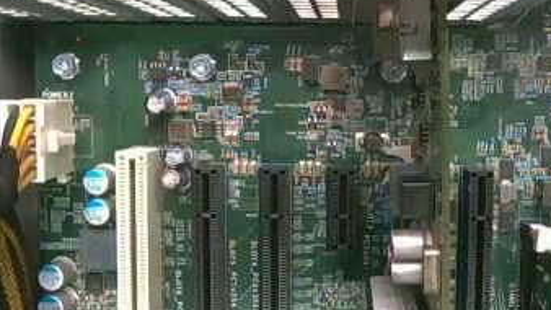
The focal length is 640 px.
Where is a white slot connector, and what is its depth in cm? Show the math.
Position in the image: (141, 266)
Opposite edges: (118, 288), (162, 287)
Apparent size = √((162 - 118)² + (288 - 287)²) = 44 px
Actual size ≈ 1.3 cm
Distance = focal length · actual size / apparent size = 640 · 1.3 / 44 = 18.9 cm
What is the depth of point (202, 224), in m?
0.195
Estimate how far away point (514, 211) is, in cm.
20.1
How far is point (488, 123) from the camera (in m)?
0.199
